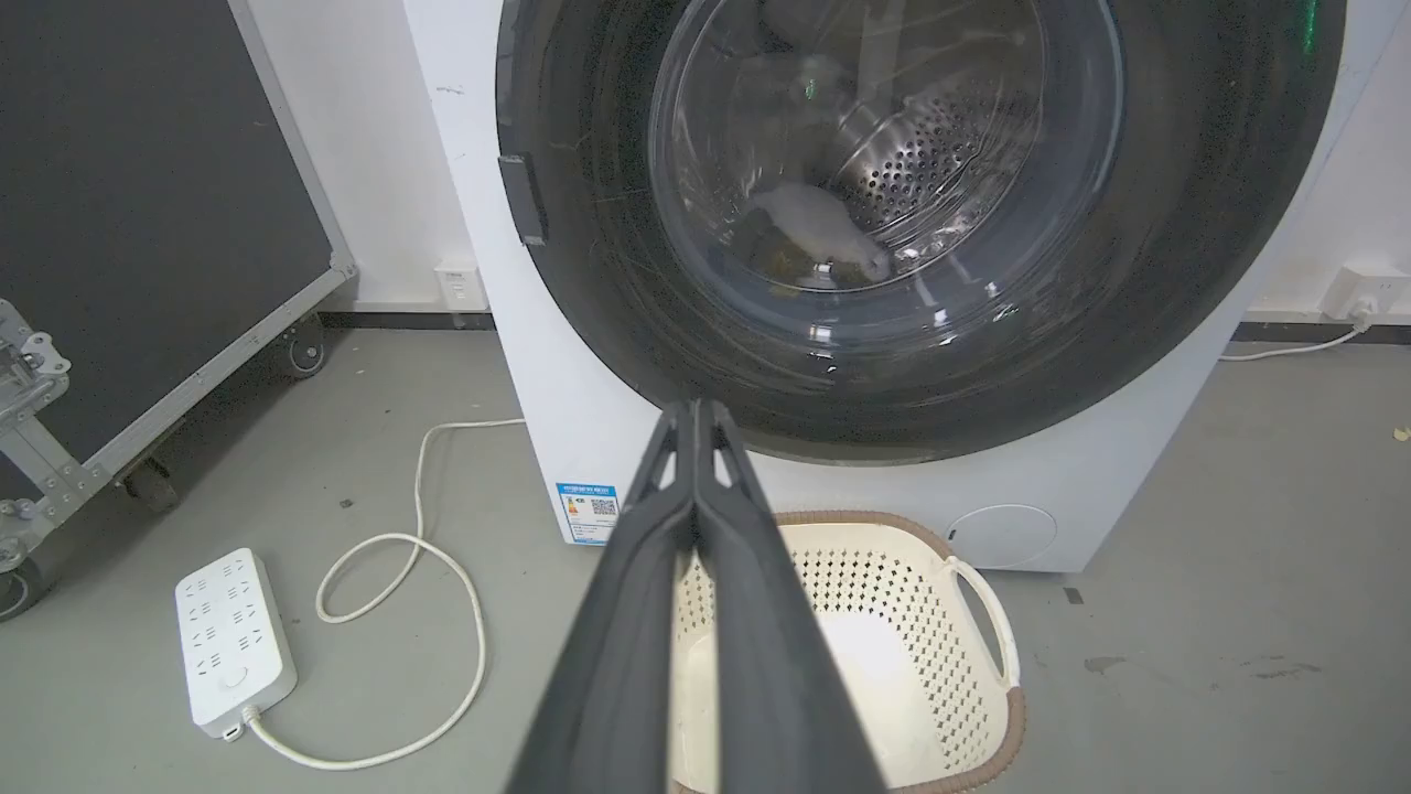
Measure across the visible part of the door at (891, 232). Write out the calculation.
Real size ≈ 48.1 cm
Edges: (519, 232), (1271, 232)
Size in the image = 1271 - 519 = 752 px
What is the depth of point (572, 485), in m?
0.598
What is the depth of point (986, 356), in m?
0.401
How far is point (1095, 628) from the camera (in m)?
0.579
